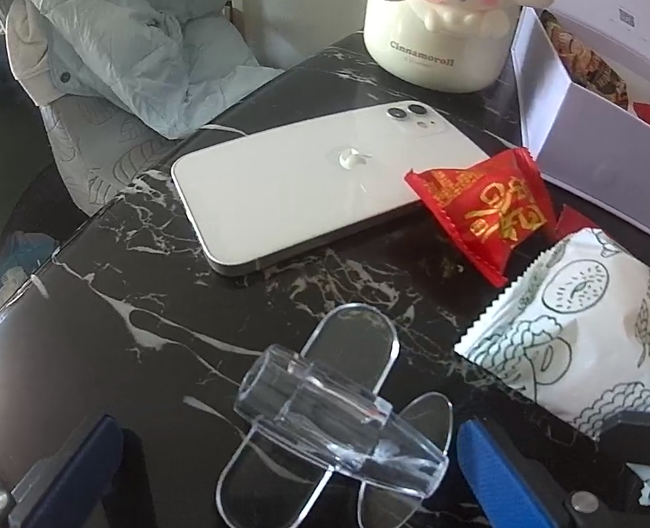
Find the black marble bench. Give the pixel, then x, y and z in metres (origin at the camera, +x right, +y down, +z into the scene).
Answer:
(107,334), at (-0.076, 0.024, 0.126)

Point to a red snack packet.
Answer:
(491, 209)

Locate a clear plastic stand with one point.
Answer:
(337, 432)

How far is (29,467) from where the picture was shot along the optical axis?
0.094 meters

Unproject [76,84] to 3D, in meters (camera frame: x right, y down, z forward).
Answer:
(-0.397, -0.305, 0.523)

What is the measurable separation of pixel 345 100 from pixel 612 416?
8.18 inches

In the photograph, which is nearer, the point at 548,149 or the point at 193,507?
the point at 193,507

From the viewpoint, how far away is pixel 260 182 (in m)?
0.164

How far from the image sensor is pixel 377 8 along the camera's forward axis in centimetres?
21.3

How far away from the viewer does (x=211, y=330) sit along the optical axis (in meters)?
0.130

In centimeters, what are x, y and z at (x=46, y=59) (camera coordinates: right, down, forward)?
(-42.4, -33.5, 46.0)

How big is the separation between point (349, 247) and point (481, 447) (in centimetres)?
8.9

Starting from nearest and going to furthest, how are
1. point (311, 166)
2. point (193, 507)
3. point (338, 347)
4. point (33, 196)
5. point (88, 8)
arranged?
point (193, 507)
point (338, 347)
point (311, 166)
point (88, 8)
point (33, 196)

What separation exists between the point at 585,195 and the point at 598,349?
0.137 meters

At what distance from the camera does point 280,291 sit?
14.2cm

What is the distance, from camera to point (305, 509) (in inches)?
3.87

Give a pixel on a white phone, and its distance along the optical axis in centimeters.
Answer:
(324,183), 16.6 centimeters

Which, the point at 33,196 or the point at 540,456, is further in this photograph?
the point at 33,196

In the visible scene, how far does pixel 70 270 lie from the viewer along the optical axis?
0.141 meters

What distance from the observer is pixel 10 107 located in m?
0.572

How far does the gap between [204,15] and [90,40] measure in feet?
1.106

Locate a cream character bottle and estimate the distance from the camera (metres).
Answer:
(442, 6), 0.174 metres
